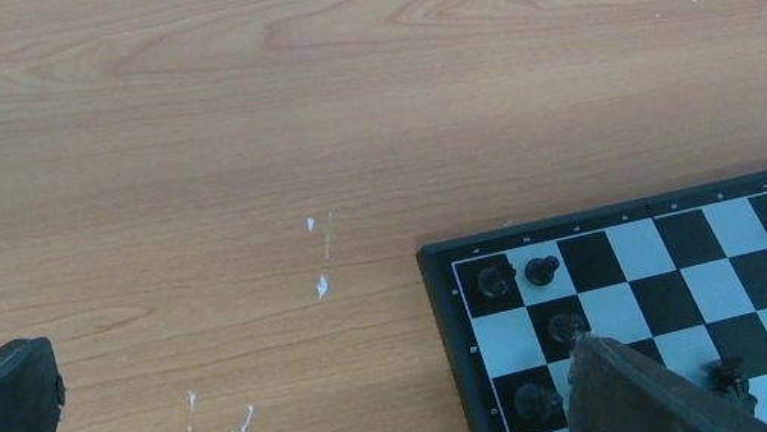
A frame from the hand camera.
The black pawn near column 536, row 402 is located 25.0cm from the end effector's fingertips.
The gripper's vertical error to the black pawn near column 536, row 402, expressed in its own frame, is 16.5cm down.
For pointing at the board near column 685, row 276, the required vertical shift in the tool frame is down.
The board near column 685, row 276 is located 32.6cm from the end effector's fingertips.
